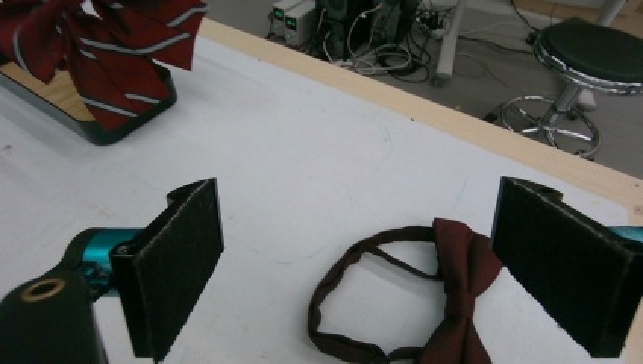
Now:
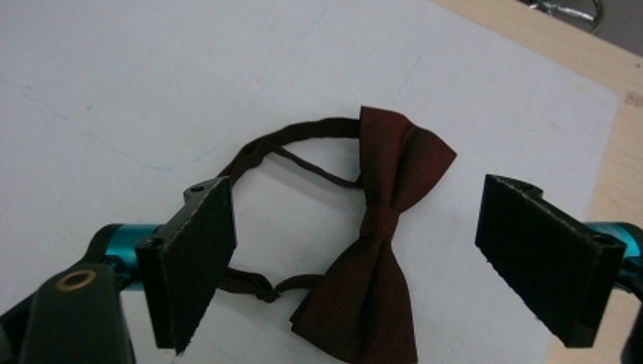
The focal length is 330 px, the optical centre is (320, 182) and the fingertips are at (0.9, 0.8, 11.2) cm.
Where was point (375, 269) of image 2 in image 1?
[464, 341]
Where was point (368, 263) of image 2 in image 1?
[458, 336]
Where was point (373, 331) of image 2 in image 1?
out of view
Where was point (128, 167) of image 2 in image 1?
[260, 262]
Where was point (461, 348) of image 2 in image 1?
out of view
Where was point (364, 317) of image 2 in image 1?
out of view
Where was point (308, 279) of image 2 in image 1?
[411, 351]
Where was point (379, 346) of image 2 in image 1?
out of view
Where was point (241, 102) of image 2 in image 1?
[340, 214]
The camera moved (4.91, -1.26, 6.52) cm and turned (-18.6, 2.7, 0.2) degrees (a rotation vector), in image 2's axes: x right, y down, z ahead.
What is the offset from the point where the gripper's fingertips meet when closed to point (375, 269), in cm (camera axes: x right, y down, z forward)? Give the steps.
In image 1: (464, 341)
Lens distortion: small
Without the rotation = (464, 341) rotated by (18.6, -2.7, -0.2) degrees = (434, 221)
Disparity in x = 434 − 375 = 59 px
Pixels from centre = 434 − 320 = 114 px
Depth = (focal length × move right − pixels from centre × move ahead) ÷ disparity = (330 × 4.91 − 114 × 6.52) ÷ 59 = (1620.3 − 743.28) ÷ 59 = 877.02 ÷ 59 = 14.9 cm
Right of the camera = (x − centre x) × depth ÷ focal length = (375 − 320) × 14.9 ÷ 330 = 2.5 cm
Down from the camera = (y − centre y) × depth ÷ focal length = (269 − 182) × 14.9 ÷ 330 = 3.9 cm
Offset = (right, down, depth) − fingertips = (2.5, 3.9, 14.9) − (0.9, 0.8, 11.2) = (1.6, 3.1, 3.7) cm
Between the fingers? no
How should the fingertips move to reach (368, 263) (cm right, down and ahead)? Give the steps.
In image 1: (458, 336)
Lens distortion: small
Without the rotation = (458, 336) rotated by (18.6, -2.7, -0.2) degrees = (429, 217)
Disparity in x = 429 − 368 = 61 px
Pixels from centre = 429 − 320 = 109 px
Depth = (focal length × move right − pixels from centre × move ahead) ÷ disparity = (330 × 4.91 − 109 × 6.52) ÷ 61 = (1620.3 − 710.68) ÷ 61 = 909.62 ÷ 61 = 14.9 cm
Right of the camera = (x − centre x) × depth ÷ focal length = (368 − 320) × 14.9 ÷ 330 = 2.2 cm
Down from the camera = (y − centre y) × depth ÷ focal length = (263 − 182) × 14.9 ÷ 330 = 3.7 cm
Offset = (right, down, depth) − fingertips = (2.2, 3.7, 14.9) − (0.9, 0.8, 11.2) = (1.3, 2.9, 3.7) cm
Between the fingers? no
